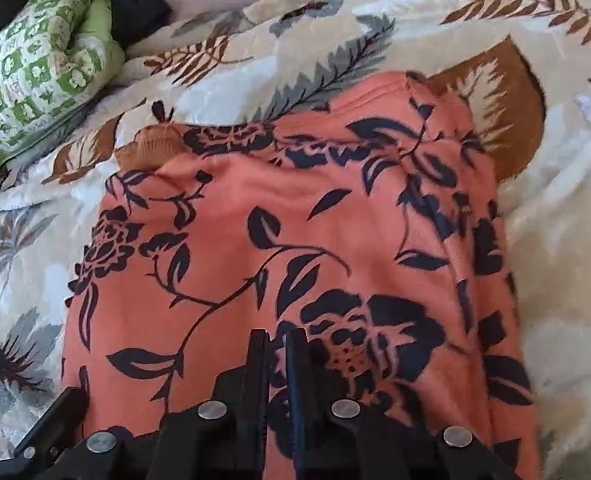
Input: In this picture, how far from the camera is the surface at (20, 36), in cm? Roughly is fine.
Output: Roughly 33 centimetres from the viewpoint.
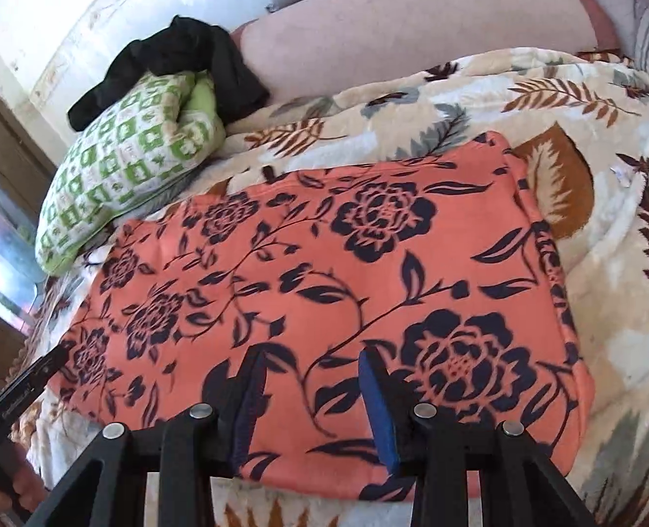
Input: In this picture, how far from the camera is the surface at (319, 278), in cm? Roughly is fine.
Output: Roughly 19 centimetres from the viewpoint.
